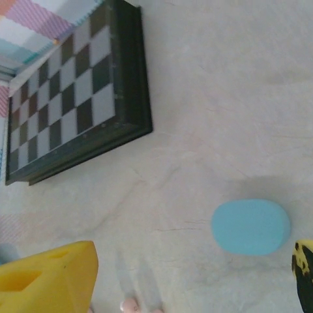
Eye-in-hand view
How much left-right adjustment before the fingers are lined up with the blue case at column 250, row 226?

It's 1.7 inches to the right.

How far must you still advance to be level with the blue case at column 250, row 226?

Around 3.1 inches to go.

